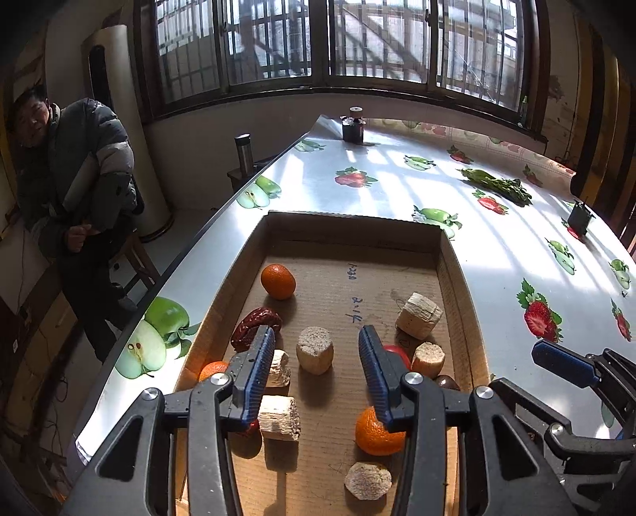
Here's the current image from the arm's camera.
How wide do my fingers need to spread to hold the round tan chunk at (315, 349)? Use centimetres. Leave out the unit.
2.5
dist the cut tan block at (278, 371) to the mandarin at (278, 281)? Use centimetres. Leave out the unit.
8.2
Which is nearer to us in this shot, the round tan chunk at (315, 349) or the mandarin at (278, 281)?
round tan chunk
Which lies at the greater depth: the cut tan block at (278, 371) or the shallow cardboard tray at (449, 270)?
shallow cardboard tray
